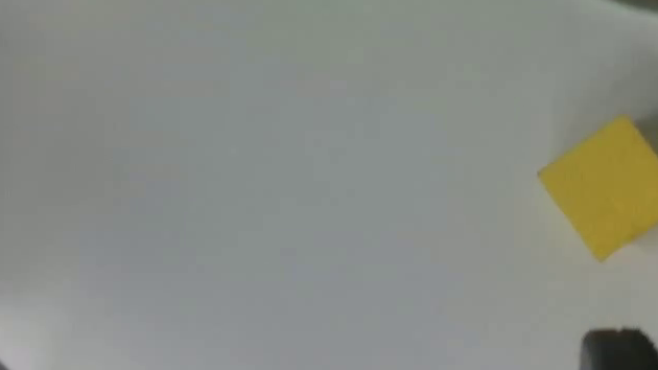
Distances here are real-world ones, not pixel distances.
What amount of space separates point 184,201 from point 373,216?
8.1 centimetres

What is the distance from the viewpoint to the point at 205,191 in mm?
386

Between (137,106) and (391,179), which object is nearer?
(391,179)

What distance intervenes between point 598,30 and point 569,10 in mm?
13

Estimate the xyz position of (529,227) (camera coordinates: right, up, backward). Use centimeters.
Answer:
(7.2, -1.5, -33.8)

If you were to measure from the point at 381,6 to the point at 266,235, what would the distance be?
0.328 feet

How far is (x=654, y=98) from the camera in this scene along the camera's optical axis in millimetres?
326

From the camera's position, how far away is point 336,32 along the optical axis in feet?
1.214

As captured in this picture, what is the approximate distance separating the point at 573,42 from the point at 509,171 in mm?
52

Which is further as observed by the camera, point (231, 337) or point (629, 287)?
point (231, 337)

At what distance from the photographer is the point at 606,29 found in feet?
1.094

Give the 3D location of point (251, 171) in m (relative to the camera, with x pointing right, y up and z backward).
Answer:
(-0.031, 0.005, -0.379)

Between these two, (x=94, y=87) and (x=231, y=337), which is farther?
(x=94, y=87)

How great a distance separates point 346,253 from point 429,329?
43mm

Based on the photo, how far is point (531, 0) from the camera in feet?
1.127

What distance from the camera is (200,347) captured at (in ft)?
1.252

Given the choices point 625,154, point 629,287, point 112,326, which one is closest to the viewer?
point 625,154

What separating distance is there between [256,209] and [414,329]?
0.079 m

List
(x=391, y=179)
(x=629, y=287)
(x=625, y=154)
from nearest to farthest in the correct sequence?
(x=625, y=154) → (x=629, y=287) → (x=391, y=179)

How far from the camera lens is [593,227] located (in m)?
0.296

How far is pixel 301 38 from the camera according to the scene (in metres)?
0.375

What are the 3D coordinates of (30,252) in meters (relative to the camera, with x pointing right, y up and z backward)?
(-0.125, -0.028, -0.413)

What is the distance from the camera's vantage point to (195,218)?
386mm
